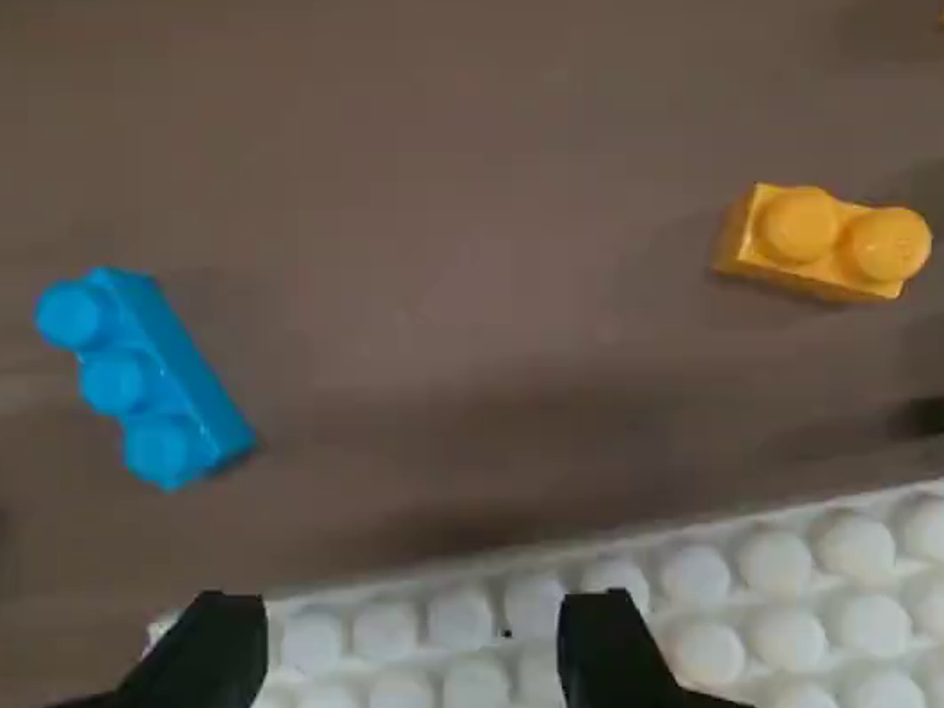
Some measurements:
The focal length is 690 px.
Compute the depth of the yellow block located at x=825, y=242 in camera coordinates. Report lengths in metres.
0.242m
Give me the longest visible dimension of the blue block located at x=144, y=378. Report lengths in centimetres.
9.5cm
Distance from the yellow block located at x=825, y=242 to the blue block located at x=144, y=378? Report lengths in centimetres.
26.1cm
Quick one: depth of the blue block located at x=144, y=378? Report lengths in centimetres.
27.1cm
